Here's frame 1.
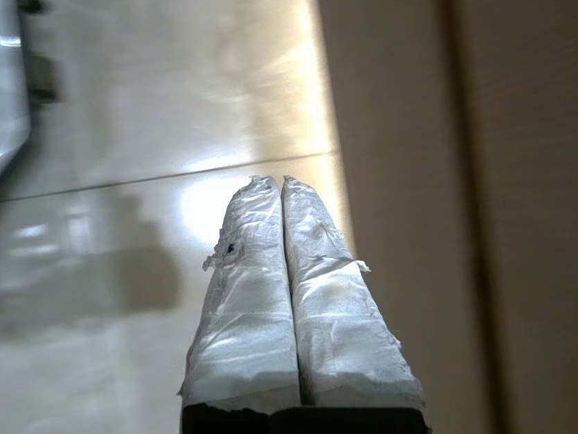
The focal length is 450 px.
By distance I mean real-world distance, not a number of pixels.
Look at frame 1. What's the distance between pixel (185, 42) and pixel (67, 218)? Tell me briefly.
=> The Euclidean distance from pixel (185, 42) to pixel (67, 218) measures 36 cm.
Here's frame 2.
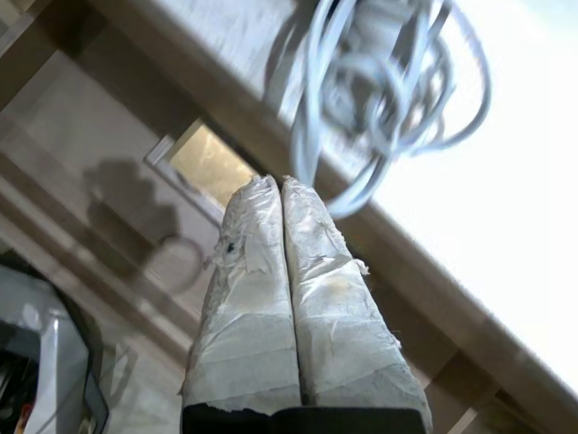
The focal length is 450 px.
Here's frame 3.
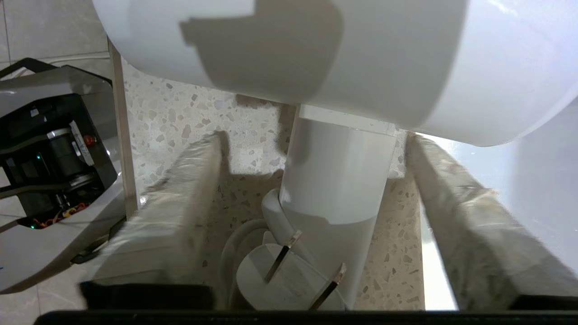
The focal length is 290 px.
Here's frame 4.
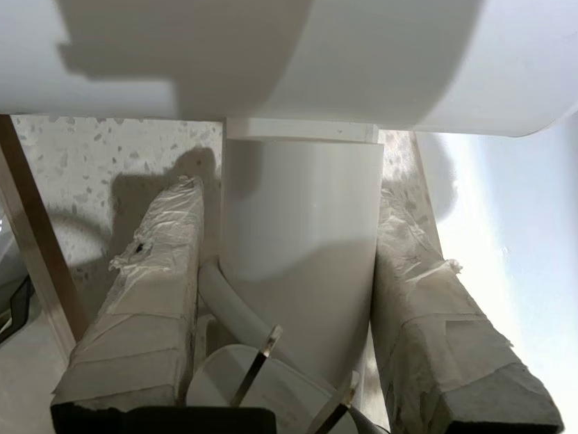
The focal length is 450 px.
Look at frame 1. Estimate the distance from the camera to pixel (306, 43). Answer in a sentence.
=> Relative to the camera, pixel (306, 43) sits at a depth of 79 cm.
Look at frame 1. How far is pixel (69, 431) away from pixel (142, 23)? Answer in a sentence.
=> Pixel (142, 23) lies at a distance from pixel (69, 431) of about 72 cm.
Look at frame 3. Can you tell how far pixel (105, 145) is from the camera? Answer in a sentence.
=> Relative to the camera, pixel (105, 145) sits at a depth of 76 cm.
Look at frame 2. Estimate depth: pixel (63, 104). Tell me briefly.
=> Pixel (63, 104) has a depth from the camera of 75 cm.
